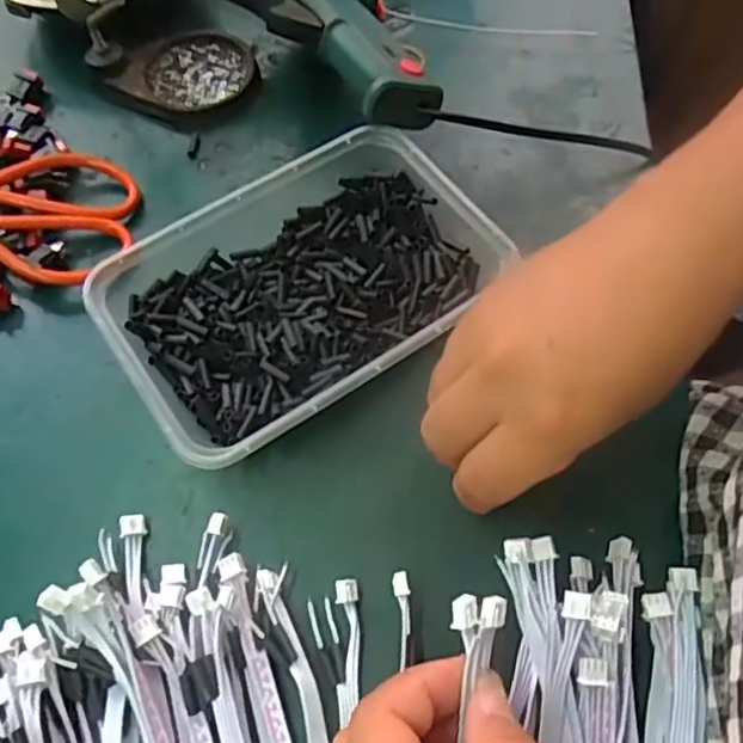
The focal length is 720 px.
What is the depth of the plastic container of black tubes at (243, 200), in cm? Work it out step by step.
Opposite edges: (135, 392), (462, 191)
True size ≈ 17.1 cm
Size in the image = √((462 - 135)² + (392 - 191)²) = 384 px
Distance = focal length · true size / size in the image = 720 · 17.1 / 384 = 32.1 cm
